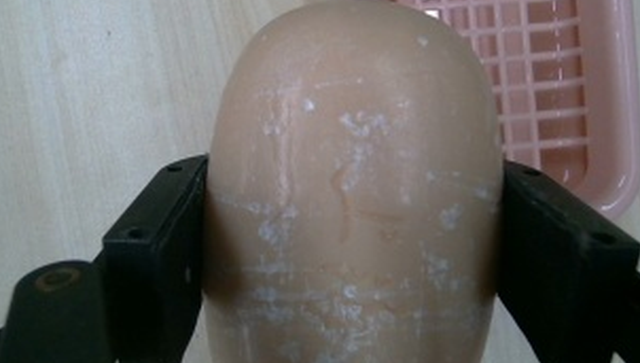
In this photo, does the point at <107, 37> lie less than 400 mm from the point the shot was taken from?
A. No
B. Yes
B
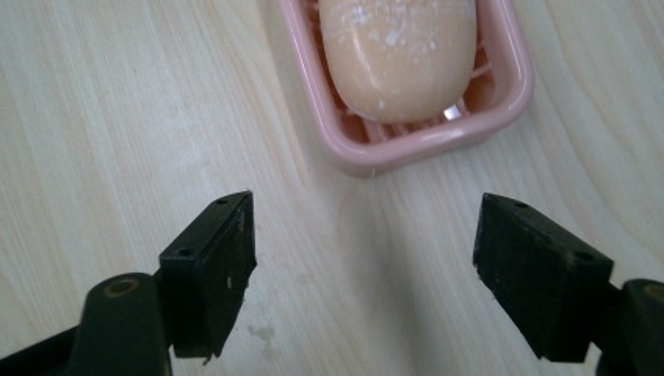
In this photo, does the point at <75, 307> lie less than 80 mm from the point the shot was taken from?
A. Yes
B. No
B
